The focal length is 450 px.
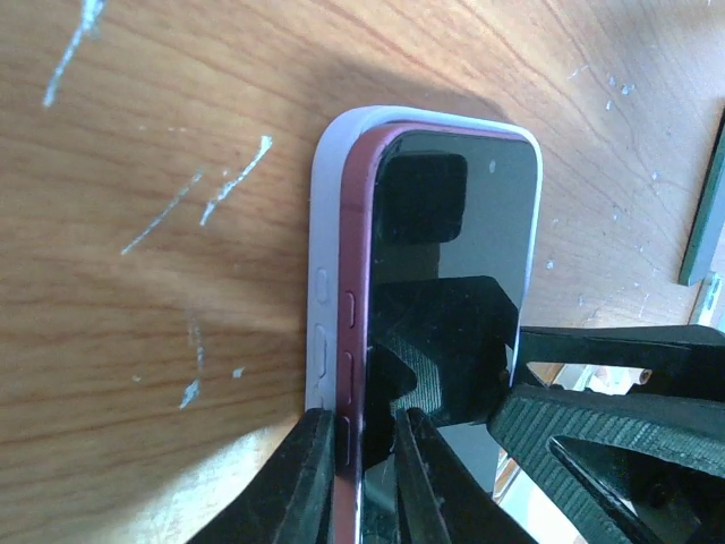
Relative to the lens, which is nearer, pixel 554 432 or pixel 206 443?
pixel 206 443

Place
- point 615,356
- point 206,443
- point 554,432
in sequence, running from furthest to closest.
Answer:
point 615,356
point 554,432
point 206,443

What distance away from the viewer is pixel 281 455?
0.230ft

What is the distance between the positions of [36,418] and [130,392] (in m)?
0.01

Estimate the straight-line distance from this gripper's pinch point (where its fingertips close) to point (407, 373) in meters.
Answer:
0.02

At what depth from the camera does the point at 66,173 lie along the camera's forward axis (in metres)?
0.06

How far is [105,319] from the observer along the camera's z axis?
0.229ft

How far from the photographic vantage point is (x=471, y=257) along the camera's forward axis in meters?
0.10

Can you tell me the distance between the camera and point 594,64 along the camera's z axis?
164 millimetres

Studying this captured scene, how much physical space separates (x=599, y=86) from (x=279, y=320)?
160 millimetres

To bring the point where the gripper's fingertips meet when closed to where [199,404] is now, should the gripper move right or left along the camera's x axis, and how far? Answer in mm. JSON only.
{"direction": "left", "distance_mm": 32}

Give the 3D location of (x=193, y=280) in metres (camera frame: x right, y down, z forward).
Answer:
(-0.029, 0.001, 0.078)

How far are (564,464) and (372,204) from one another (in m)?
0.09

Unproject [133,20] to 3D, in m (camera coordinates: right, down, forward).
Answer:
(-0.032, -0.036, 0.063)

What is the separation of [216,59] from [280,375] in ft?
0.21

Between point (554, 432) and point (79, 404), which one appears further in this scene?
point (554, 432)

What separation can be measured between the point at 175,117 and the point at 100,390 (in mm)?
46

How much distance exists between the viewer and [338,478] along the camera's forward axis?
0.09 m

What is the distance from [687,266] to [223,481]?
15.43 inches

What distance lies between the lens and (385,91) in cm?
9.8

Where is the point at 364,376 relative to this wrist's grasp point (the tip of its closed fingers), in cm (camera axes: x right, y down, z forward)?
(0.0, -1.4, -0.7)

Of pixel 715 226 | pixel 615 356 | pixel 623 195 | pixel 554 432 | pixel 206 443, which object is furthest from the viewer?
pixel 715 226

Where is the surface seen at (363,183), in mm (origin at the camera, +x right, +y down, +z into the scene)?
(1, -16, 79)

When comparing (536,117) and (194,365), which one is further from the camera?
(536,117)

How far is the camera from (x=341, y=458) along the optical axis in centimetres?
9.4

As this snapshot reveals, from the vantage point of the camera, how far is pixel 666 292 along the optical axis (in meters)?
0.34

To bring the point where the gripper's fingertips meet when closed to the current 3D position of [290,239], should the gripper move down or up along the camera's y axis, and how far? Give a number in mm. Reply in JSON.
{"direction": "up", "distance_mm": 42}
